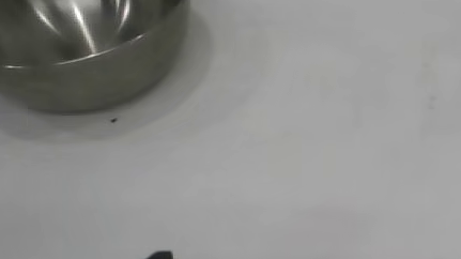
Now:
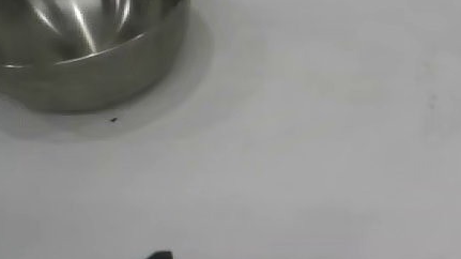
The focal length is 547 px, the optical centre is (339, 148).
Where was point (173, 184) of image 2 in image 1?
[174, 184]
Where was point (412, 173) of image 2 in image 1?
[412, 173]
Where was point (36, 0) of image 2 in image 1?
[36, 1]
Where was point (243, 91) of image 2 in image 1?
[243, 91]
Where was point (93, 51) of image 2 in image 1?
[93, 52]
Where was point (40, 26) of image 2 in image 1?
[40, 26]
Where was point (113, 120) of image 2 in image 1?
[114, 120]
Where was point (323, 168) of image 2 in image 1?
[323, 168]
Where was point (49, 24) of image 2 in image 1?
[49, 24]
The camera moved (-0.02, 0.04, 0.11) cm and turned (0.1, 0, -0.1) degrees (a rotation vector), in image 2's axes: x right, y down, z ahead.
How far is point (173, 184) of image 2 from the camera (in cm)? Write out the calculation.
Same point in image 1: (174, 184)
Lens distortion: small
Without the rotation = (174, 184) rotated by (-0.1, 0, 0.1) degrees = (174, 185)
Disparity in x = 174 − 173 = 1 px, too small to triangulate
Estimated depth ≈ 41.8 cm
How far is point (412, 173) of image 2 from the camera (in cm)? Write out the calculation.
Same point in image 1: (412, 173)
Lens distortion: small
Without the rotation = (412, 173) rotated by (-0.1, 0, 0.1) degrees = (412, 174)
Disparity in y = 174 − 173 = 1 px, too small to triangulate
Estimated depth ≈ 42.6 cm
